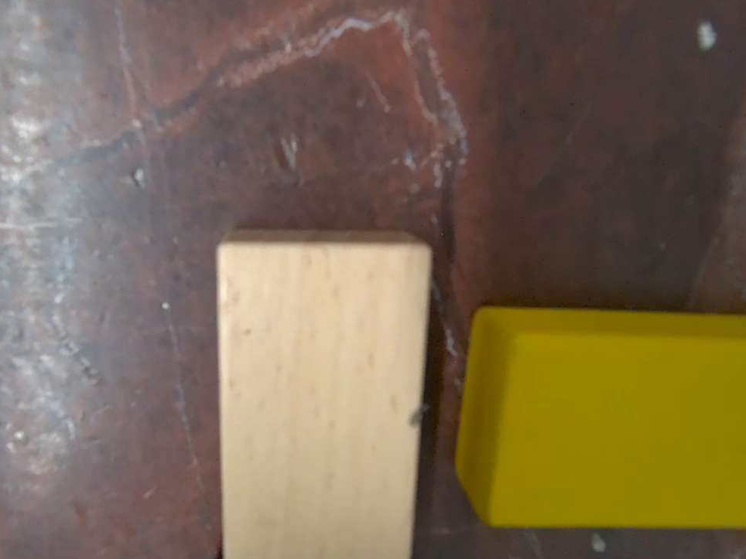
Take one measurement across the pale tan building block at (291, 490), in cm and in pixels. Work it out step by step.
Actual size ≈ 2.9 cm
Opposite edges: (221, 490), (415, 490)
Size in the image = 415 - 221 = 194 px
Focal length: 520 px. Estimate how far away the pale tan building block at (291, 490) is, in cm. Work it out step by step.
Distance = focal length * actual size / size in the image = 520 * 2.9 / 194 = 7.8 cm
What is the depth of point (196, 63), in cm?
7.8
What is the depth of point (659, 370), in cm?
7.6
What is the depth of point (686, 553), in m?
0.102
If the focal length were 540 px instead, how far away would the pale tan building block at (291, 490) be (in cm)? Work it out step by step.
Distance = focal length * actual size / size in the image = 540 * 2.9 / 194 = 8.1 cm
